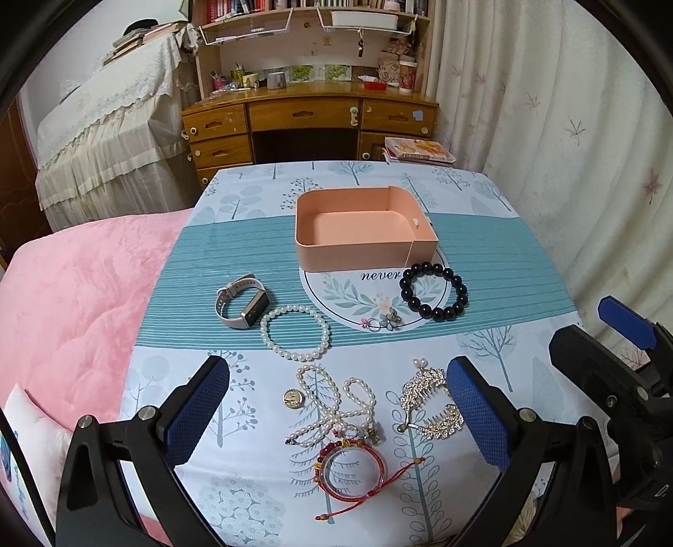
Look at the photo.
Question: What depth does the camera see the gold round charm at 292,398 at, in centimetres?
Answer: 23.4 centimetres, roughly.

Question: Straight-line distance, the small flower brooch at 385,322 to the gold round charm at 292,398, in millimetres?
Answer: approx 132 millimetres

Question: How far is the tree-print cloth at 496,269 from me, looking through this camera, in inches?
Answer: I'd say 13.5 inches.

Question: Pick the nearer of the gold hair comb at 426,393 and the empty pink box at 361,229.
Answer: The gold hair comb is closer.

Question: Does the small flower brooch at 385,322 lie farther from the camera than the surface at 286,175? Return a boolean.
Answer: False

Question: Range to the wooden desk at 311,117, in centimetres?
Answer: 95.5 centimetres.

